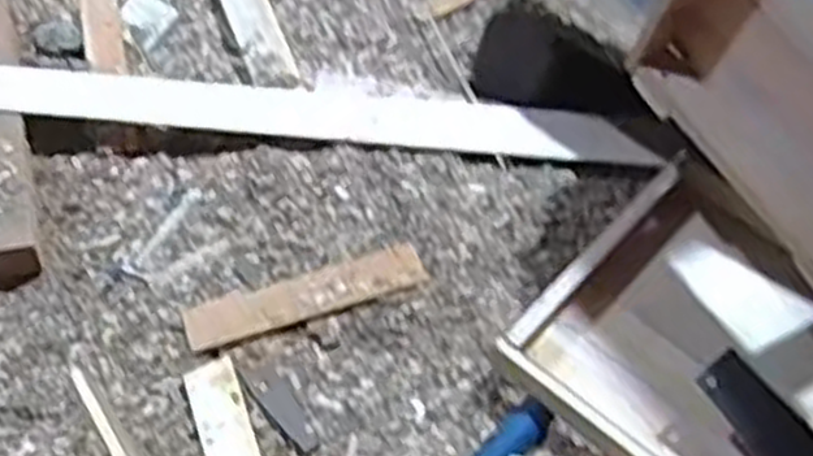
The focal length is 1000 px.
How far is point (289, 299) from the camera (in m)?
0.703
